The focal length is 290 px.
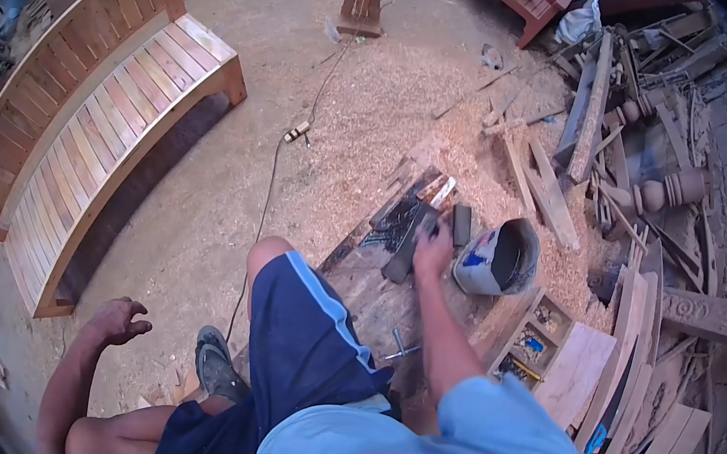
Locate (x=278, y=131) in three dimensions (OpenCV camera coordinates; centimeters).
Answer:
(-46.2, -51.1, 146.5)

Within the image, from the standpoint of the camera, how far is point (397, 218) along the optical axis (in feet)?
2.277

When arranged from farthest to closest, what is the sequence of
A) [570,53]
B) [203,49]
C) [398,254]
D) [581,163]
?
[570,53], [203,49], [581,163], [398,254]

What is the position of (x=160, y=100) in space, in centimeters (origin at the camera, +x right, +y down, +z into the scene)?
(-92.8, -54.8, 98.1)

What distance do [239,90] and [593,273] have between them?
6.959ft

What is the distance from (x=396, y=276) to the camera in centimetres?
65.5

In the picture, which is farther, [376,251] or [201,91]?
[201,91]

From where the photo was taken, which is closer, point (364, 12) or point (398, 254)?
point (398, 254)

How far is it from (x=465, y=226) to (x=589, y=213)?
110.0 cm

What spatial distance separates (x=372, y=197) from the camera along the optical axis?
1294 millimetres

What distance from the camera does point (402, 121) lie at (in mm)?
1257

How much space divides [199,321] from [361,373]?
1.110 metres

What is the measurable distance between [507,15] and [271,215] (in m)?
2.607

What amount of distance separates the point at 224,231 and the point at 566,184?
1.551m

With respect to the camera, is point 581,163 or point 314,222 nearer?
point 581,163

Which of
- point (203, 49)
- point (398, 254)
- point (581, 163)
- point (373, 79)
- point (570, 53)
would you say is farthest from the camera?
point (570, 53)

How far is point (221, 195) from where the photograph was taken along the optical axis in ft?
4.487

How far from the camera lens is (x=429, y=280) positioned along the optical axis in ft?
1.797

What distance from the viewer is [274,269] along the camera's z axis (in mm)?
555

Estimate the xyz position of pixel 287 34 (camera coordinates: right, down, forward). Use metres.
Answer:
(-0.503, -1.220, 1.515)

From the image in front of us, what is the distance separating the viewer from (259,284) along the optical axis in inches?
21.34

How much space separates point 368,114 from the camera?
1.322 meters

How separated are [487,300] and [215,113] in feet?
5.324
